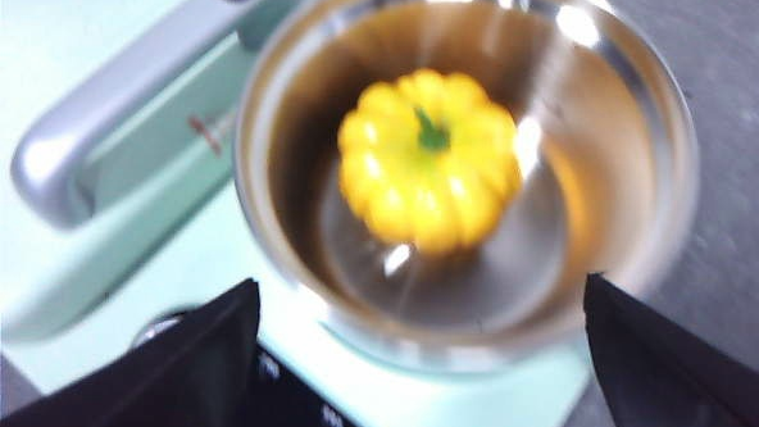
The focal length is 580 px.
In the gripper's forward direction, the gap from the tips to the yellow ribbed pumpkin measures 4.3 in.
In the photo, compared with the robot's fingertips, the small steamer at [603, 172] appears higher.
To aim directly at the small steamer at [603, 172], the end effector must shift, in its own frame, down.
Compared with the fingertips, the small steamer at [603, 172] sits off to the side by 2.9 in right.
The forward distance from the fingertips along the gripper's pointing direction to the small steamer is 4.6 in.
